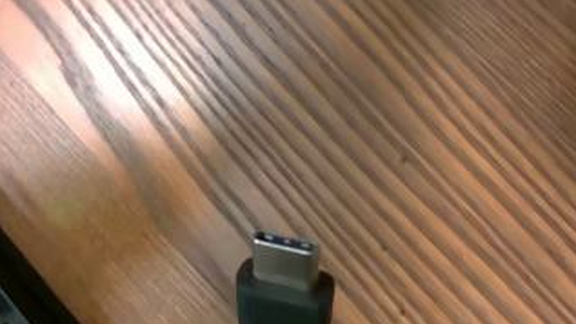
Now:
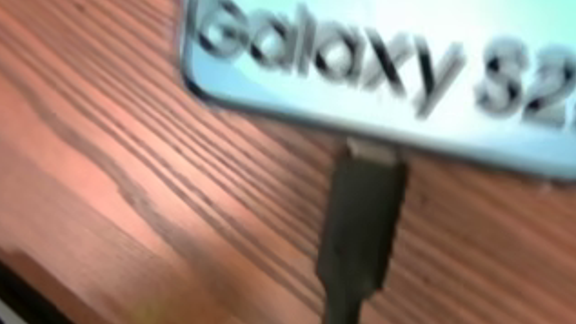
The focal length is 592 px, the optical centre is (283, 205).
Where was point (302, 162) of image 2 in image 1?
[279, 85]
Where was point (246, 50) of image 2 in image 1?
moved
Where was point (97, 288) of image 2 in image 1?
[14, 172]
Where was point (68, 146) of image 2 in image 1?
[9, 1]
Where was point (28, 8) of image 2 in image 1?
out of view
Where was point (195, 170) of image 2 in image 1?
[154, 64]
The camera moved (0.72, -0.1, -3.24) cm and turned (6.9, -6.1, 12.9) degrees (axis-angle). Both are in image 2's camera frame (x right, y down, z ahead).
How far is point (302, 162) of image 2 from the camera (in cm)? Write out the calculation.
Same point in image 1: (279, 85)
Lens distortion: small
Without the rotation = (279, 85) rotated by (-6.9, 6.1, -12.9) degrees = (323, 154)
Parallax in x = 323 - 302 = 21 px
Pixels from centre = 323 - 283 = 40 px
Depth = (focal length * move right - pixels from centre * move ahead) / parallax = (592 * 0.72 - 40 * (-3.24)) / 21 = (426.24 - (-129.6)) / 21 = 555.84 / 21 = 26.5 cm
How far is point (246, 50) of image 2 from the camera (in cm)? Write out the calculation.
Same point in image 1: it moved, so can't triangulate
Depth by eye ~ 9.2 cm
